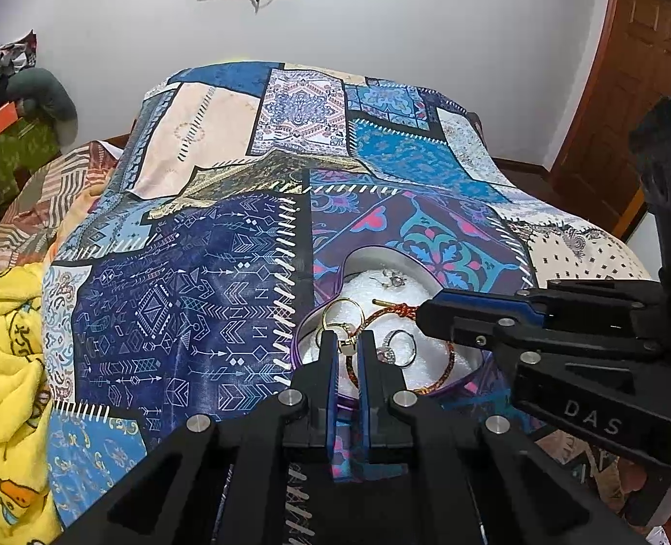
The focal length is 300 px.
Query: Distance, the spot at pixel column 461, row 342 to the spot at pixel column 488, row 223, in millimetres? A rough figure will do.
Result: Approx. 191 mm
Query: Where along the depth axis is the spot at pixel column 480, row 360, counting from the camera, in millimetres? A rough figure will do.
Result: Approx. 145 mm
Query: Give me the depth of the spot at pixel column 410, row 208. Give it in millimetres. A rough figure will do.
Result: Approx. 249 mm
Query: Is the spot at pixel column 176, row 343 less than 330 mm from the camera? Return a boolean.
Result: True
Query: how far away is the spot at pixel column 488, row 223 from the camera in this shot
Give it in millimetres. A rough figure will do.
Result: Approx. 263 mm
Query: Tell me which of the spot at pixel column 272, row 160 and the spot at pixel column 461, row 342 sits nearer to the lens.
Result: The spot at pixel column 461, row 342
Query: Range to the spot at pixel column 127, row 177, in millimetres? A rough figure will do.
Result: Approx. 340 mm
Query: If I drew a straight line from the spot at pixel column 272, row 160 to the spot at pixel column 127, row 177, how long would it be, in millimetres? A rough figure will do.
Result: Approx. 223 mm
